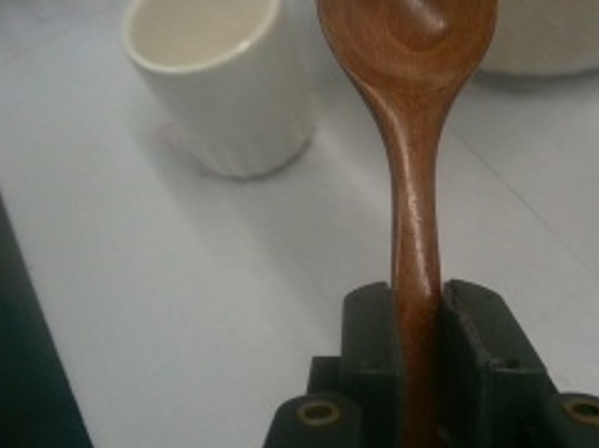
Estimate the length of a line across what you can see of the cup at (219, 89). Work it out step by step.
True size ~ 6.5 cm
Endpoints: (152, 89), (308, 89)
Size in the image = 308 - 152 = 156 px
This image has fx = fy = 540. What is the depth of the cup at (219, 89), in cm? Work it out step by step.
Distance = focal length * true size / size in the image = 540 * 6.5 / 156 = 22.5 cm
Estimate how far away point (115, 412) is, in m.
0.22
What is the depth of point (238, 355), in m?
0.22
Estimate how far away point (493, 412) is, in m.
0.07
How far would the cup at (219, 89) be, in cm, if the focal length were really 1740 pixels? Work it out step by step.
Distance = focal length * true size / size in the image = 1740 * 6.5 / 156 = 72.5 cm
